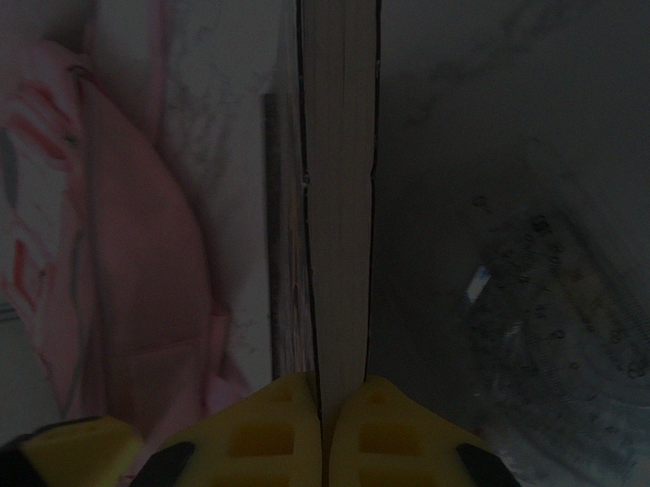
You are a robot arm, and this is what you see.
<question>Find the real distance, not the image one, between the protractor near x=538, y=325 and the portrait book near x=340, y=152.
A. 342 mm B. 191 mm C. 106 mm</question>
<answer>C. 106 mm</answer>
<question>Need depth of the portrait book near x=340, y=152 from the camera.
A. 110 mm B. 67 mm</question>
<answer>B. 67 mm</answer>
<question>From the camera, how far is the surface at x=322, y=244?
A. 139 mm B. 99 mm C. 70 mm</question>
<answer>C. 70 mm</answer>
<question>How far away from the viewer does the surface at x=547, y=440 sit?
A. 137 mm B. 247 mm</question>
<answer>A. 137 mm</answer>
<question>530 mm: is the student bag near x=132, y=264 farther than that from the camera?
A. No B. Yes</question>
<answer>A. No</answer>
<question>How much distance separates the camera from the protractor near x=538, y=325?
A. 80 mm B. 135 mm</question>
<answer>B. 135 mm</answer>
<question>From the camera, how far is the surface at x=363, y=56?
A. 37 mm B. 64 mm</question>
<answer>B. 64 mm</answer>
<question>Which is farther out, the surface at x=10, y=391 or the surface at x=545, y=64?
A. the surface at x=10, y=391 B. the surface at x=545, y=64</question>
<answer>A. the surface at x=10, y=391</answer>
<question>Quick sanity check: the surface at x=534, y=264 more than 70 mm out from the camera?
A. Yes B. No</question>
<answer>A. Yes</answer>
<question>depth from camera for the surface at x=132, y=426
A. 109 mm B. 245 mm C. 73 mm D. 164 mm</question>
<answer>B. 245 mm</answer>
